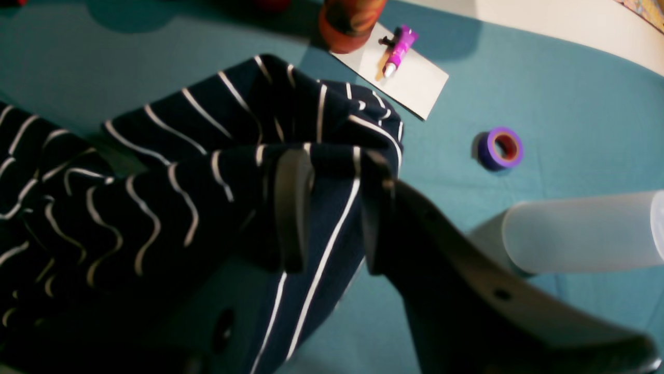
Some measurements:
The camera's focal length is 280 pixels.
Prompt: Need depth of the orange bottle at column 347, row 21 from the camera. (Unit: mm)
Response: 285 millimetres

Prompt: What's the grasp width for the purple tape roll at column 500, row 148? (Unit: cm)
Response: 5.8 centimetres

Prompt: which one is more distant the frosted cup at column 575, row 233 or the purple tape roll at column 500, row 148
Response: the purple tape roll

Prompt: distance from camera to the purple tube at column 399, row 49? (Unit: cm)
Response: 34.0 centimetres

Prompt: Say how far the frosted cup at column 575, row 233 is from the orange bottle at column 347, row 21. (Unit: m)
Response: 0.299 metres

